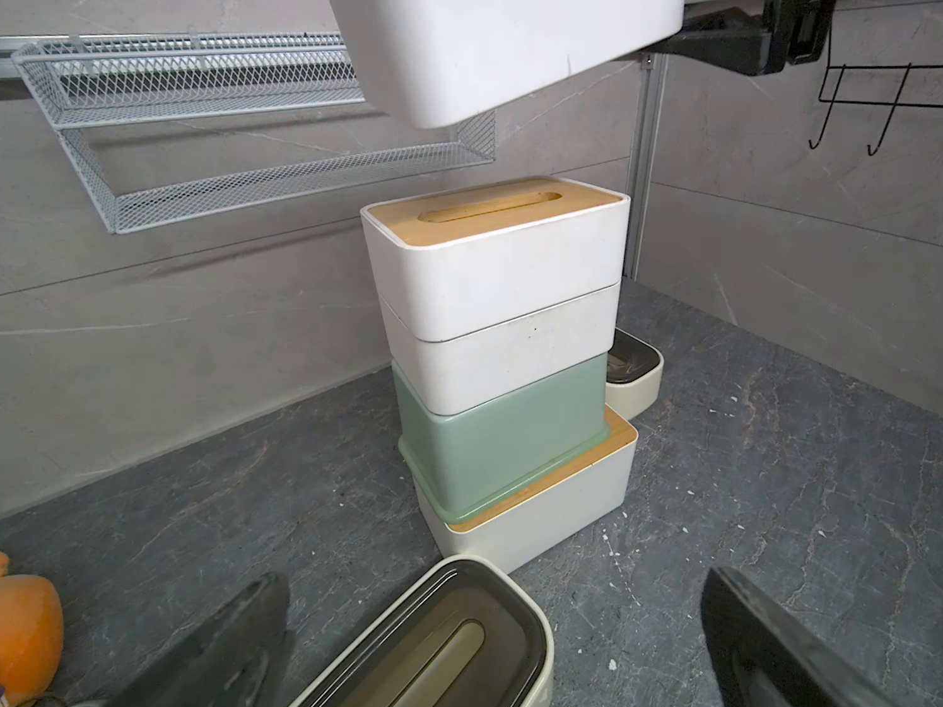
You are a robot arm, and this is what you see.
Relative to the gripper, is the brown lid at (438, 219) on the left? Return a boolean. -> true
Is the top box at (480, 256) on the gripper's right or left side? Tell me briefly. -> The answer is left.
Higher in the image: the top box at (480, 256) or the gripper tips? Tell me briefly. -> The top box at (480, 256) is higher in the image.
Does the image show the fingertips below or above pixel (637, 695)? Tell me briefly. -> The fingertips appear above pixel (637, 695) in the image.
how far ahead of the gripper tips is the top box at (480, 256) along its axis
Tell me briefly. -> Something like 0.193 m.
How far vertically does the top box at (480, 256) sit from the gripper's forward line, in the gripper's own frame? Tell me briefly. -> 0.026 m up relative to the gripper axis.
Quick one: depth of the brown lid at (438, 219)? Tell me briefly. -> It's roughly 0.288 m from the lens.
